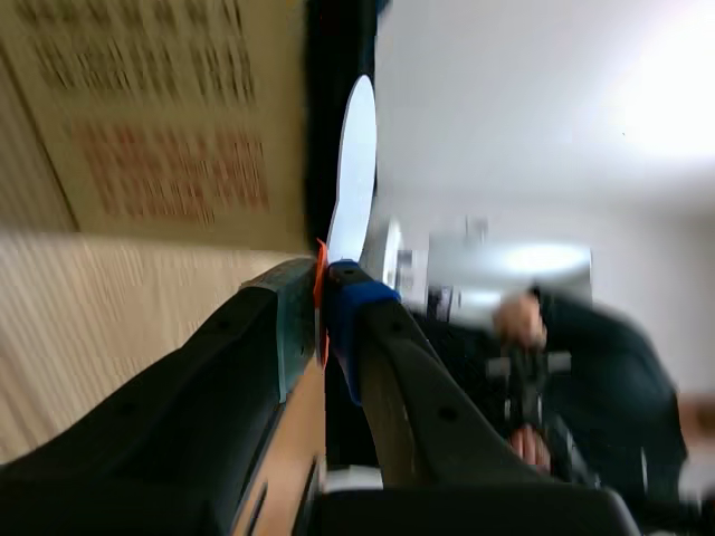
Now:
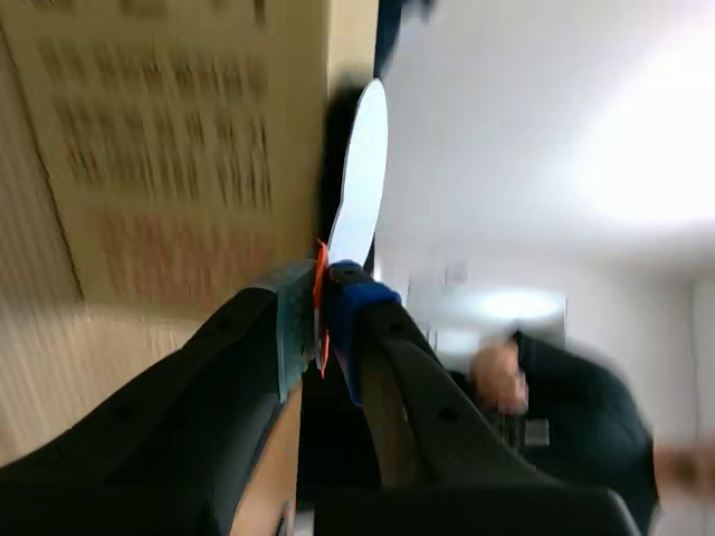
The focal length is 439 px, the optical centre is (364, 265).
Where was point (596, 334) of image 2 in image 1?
[623, 284]
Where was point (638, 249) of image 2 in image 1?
[668, 194]
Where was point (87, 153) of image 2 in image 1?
[57, 54]
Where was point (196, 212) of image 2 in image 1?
[176, 113]
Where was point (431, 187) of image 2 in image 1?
[448, 140]
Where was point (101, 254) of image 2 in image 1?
[88, 171]
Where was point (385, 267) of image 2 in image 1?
[403, 225]
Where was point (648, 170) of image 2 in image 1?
[679, 106]
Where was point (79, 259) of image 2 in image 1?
[68, 180]
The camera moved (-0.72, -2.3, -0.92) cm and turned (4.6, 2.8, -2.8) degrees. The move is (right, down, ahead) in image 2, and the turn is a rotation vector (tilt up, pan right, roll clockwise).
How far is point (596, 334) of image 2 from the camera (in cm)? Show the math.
In image 1: (623, 284)
Lens distortion: small
Corrected for the turn = (623, 284) rotated by (-4.6, -2.8, 2.8) degrees = (595, 330)
Parallax in y = 330 - 334 = -4 px, too small to triangulate
Estimated depth: about 231.5 cm
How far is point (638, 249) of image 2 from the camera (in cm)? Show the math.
In image 1: (668, 194)
Lens distortion: small
Corrected for the turn = (668, 194) rotated by (-4.6, -2.8, 2.8) degrees = (637, 245)
Parallax in y = 245 - 249 = -4 px, too small to triangulate
Estimated depth: about 211.6 cm
